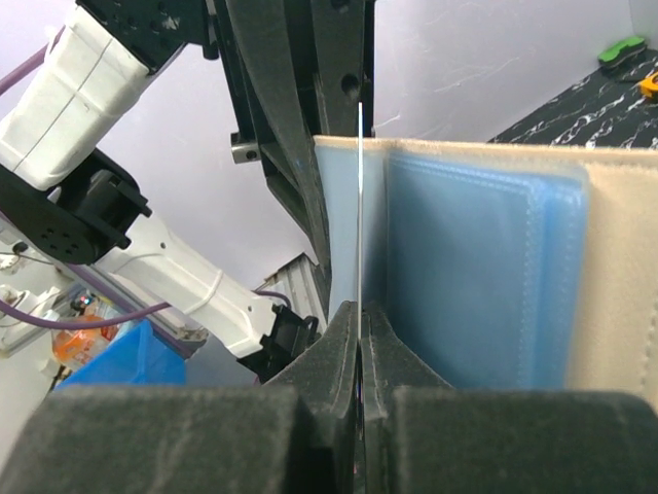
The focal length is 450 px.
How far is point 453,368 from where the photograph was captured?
117 millimetres

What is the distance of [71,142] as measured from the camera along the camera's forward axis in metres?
0.360

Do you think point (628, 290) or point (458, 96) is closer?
point (628, 290)

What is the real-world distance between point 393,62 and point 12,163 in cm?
55.8

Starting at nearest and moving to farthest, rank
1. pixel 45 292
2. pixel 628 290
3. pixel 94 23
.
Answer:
pixel 628 290, pixel 94 23, pixel 45 292

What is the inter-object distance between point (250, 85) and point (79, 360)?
843mm

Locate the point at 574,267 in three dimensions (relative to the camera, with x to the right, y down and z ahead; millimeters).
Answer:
(43, 4, 75)

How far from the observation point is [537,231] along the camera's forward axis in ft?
0.262

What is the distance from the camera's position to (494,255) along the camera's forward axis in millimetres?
93

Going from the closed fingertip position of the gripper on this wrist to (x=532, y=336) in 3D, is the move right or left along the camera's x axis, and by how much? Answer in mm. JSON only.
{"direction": "right", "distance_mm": 30}

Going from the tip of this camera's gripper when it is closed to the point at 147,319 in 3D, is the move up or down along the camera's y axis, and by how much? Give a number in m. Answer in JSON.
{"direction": "down", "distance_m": 0.111}

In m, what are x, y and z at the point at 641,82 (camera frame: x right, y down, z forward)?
(0.506, -0.266, 0.679)

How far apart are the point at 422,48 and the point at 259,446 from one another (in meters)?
0.791

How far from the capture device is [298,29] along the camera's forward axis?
18.7cm

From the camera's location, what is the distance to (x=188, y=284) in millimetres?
486

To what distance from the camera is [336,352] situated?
3.82 inches

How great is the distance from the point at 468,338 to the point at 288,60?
0.137 meters

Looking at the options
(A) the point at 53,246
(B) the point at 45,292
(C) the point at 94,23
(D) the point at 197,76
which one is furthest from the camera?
(B) the point at 45,292

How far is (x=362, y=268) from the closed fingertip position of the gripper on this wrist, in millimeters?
14

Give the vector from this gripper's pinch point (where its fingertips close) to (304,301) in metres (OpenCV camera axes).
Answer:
(-0.052, 0.075, 0.649)

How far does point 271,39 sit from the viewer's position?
7.18 inches

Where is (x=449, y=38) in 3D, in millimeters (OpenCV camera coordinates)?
(202, -346, 727)

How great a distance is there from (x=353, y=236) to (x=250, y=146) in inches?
4.06

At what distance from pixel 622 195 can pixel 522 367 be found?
0.042m

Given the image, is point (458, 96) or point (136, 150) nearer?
point (136, 150)

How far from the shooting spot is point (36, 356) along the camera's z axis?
227.5cm
